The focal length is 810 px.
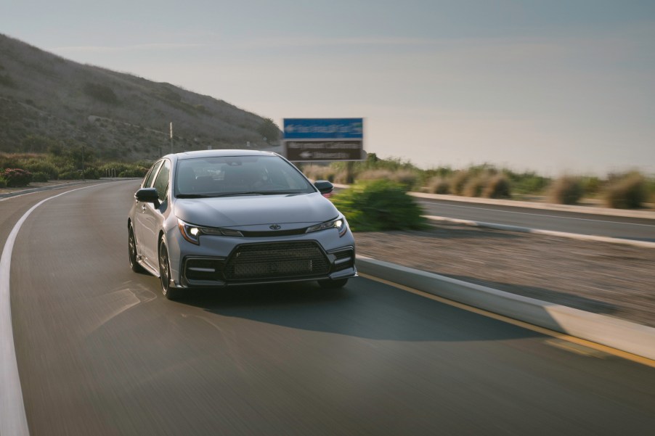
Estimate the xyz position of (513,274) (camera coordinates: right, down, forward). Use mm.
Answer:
(2237, 683, 9805)

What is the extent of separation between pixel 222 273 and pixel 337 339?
1.72m

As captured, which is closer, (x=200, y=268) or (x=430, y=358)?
(x=430, y=358)

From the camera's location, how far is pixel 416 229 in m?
15.9

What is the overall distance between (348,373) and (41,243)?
1097 cm

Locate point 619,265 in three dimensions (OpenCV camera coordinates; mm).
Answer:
(3739, 615, 10430)

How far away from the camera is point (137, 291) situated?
9445 mm

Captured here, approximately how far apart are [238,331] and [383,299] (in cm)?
205

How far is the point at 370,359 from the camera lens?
6.16m

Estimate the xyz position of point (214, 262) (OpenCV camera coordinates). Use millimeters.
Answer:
(-1120, 440, 8070)

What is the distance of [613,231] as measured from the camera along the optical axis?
17.8 meters

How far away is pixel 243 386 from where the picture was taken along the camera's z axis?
5461 mm

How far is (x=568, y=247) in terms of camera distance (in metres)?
12.7

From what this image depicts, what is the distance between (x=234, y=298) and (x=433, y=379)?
12.0 ft

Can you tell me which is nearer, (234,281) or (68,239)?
(234,281)

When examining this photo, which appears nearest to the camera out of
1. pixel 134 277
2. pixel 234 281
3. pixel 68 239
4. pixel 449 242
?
pixel 234 281

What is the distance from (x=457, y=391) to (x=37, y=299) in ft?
18.2

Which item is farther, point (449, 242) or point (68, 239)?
point (68, 239)

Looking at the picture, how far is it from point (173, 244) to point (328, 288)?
193 cm

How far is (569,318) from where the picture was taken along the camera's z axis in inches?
275

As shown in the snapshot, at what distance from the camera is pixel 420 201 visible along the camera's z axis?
99.6 feet

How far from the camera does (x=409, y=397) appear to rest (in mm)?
5184

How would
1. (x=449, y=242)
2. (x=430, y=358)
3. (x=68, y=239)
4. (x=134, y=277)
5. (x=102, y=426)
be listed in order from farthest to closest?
(x=68, y=239), (x=449, y=242), (x=134, y=277), (x=430, y=358), (x=102, y=426)
